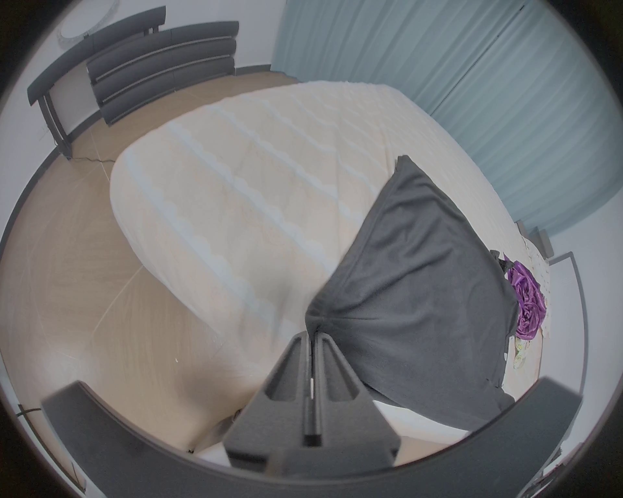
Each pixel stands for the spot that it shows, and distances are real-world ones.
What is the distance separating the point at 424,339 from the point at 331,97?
532 millimetres

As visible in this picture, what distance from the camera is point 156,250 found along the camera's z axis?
137 mm

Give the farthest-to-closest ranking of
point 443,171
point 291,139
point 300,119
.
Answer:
point 443,171 > point 300,119 > point 291,139

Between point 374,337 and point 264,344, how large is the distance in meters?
0.104

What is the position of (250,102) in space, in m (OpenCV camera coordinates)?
(-0.107, -0.262, 0.232)

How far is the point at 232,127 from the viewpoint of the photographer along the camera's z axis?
0.200m

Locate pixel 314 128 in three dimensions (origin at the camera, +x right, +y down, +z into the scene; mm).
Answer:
(7, -214, 260)

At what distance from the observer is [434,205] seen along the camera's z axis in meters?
0.255

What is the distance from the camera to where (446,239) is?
237mm

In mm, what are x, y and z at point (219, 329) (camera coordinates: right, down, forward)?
(-88, 79, 143)

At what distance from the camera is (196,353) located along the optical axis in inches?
16.57

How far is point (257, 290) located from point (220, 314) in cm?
4.2

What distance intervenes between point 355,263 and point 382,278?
1.32 inches

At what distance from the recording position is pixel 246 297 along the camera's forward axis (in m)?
0.141

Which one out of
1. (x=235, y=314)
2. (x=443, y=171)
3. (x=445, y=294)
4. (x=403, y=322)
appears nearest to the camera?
(x=235, y=314)

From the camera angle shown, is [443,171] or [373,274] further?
[443,171]

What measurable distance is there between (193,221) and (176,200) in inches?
1.39

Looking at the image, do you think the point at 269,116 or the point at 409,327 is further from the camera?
the point at 269,116

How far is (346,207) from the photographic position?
211 mm

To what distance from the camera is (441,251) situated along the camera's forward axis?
8.56 inches

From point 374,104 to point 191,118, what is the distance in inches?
21.45

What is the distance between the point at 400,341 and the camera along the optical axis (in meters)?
0.151
